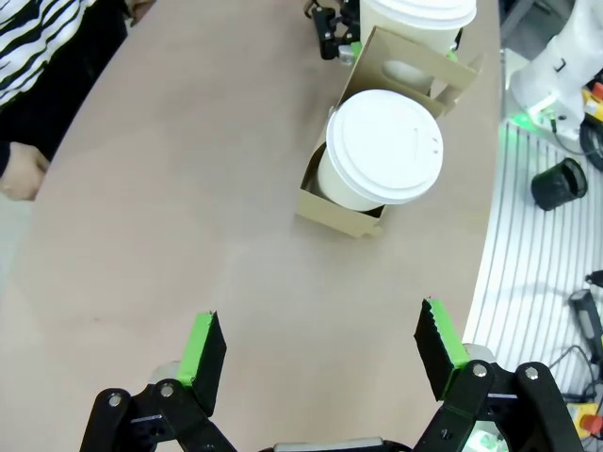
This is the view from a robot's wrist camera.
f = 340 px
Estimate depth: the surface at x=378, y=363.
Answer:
37.1cm
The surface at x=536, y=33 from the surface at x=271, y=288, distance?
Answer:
210.5cm
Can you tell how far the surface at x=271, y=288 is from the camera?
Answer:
38.3cm
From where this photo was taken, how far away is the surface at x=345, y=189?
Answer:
27.8cm
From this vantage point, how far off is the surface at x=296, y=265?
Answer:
39.1cm
